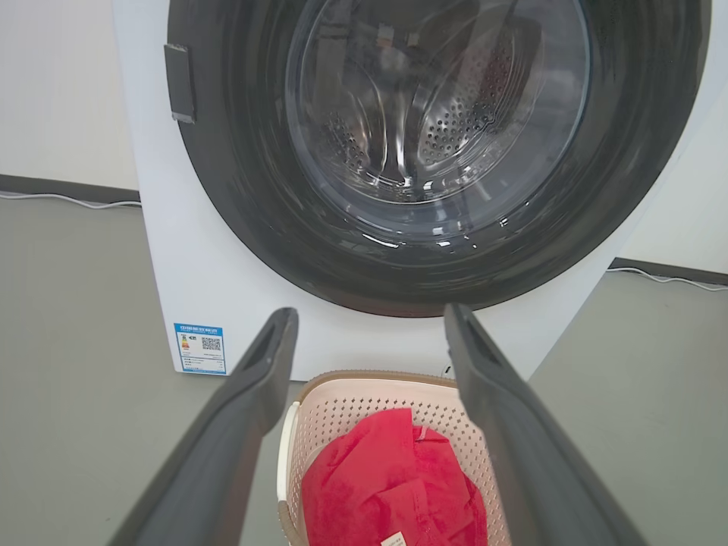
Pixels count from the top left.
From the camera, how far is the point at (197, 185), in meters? Estimated at 0.404 meters.
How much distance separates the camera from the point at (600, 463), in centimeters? Approximately 60.9 centimeters.
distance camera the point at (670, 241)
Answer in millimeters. Looks like 1113 millimeters.
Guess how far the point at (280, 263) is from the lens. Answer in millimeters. Maybe 434 millimeters.
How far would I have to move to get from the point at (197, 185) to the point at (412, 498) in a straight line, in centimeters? Straight line: 43.5 centimeters.
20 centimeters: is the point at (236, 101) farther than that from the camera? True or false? true
